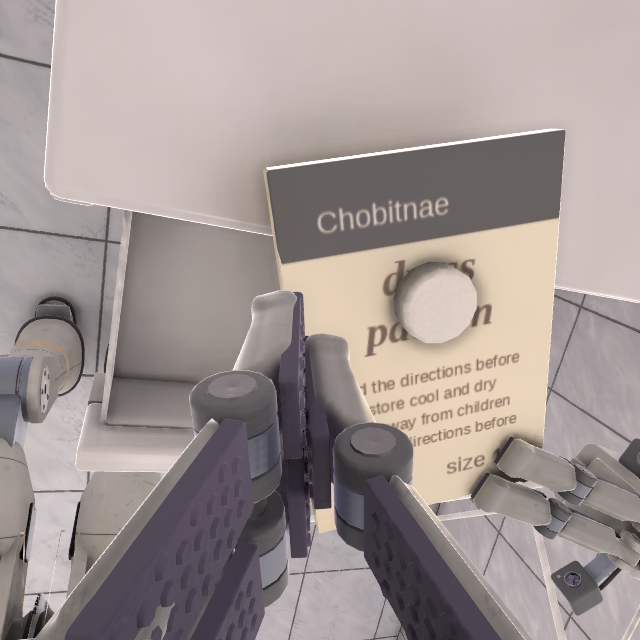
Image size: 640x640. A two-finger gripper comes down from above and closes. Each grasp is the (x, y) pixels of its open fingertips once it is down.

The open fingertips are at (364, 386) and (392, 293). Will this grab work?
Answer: No

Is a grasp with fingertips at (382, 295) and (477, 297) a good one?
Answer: Yes

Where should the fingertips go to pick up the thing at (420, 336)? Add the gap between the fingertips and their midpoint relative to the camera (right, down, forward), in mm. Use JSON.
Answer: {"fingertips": [[392, 347], [472, 248]], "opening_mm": 60, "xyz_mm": [54, -10, 248]}

